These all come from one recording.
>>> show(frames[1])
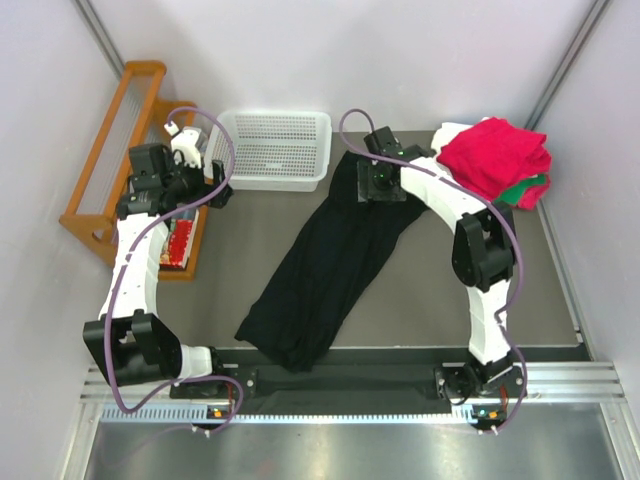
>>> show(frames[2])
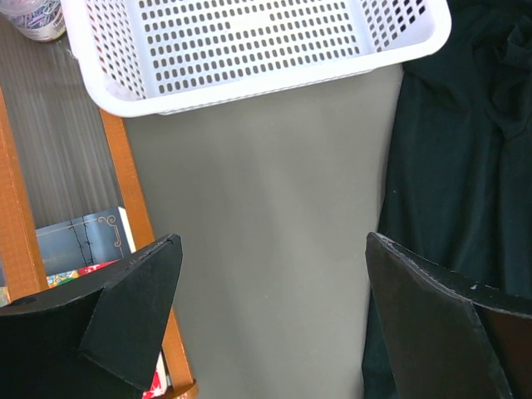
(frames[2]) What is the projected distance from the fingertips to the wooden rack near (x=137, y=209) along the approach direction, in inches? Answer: Roughly 5.2 inches
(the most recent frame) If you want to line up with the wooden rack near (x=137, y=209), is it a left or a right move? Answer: Left
